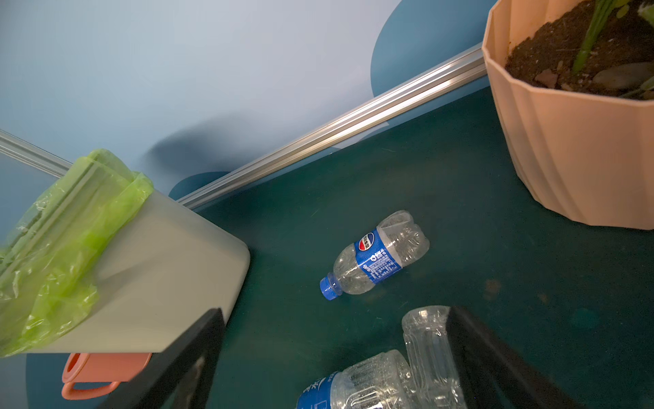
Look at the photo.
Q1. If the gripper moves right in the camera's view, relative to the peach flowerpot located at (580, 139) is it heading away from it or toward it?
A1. toward it

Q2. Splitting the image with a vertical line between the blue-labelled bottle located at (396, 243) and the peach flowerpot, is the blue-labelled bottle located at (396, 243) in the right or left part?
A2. left

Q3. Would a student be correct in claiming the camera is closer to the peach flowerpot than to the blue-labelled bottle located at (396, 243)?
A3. yes

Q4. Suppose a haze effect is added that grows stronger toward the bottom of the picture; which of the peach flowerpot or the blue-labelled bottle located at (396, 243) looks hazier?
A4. the blue-labelled bottle

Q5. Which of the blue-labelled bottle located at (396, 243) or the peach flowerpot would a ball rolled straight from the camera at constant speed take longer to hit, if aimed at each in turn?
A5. the blue-labelled bottle

